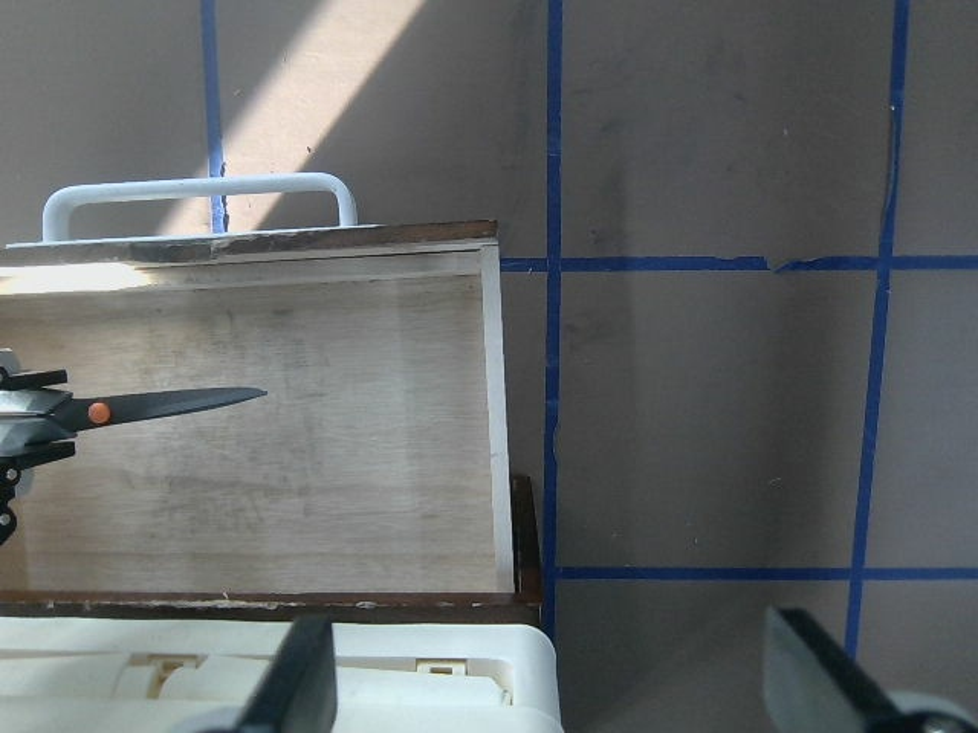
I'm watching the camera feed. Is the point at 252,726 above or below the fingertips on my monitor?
below
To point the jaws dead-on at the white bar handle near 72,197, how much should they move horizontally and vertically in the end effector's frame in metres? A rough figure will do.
left by 0.23 metres / up by 0.13 metres
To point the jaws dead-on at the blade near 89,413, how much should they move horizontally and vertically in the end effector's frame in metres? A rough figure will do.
left by 0.20 metres / up by 0.02 metres
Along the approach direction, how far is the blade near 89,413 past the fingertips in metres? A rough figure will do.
0.17 metres
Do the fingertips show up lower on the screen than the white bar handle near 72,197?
yes
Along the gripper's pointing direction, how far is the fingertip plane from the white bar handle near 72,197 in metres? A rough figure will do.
0.22 metres
